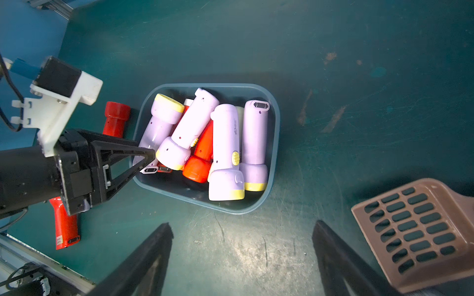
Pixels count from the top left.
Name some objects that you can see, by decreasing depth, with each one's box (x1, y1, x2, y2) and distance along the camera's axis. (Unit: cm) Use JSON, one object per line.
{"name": "gray plastic bin", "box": [133, 83, 280, 214], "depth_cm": 27.4}
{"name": "red flashlight", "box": [183, 120, 213, 183], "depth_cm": 25.6}

